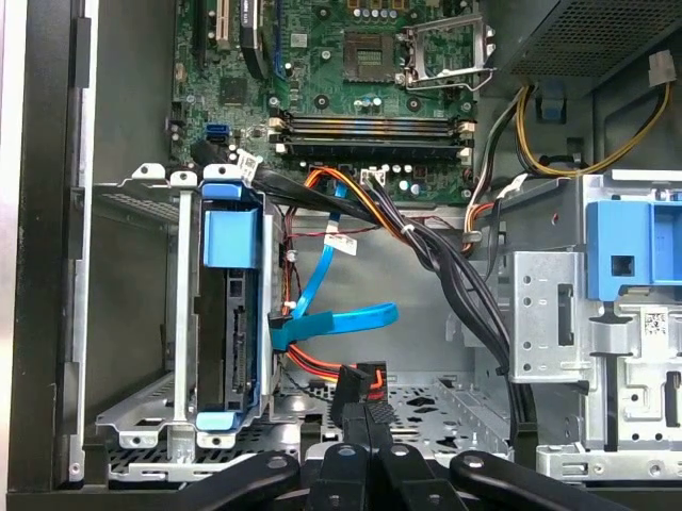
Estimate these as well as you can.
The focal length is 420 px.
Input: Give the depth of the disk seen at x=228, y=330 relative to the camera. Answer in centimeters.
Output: 19.9 cm
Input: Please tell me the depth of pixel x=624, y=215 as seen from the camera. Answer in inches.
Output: 7.4 in
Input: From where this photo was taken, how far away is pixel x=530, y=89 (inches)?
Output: 13.2 in
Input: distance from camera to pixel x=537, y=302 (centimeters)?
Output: 19.4 cm
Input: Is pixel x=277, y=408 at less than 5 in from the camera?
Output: no
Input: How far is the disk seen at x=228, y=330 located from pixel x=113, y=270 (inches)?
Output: 4.1 in
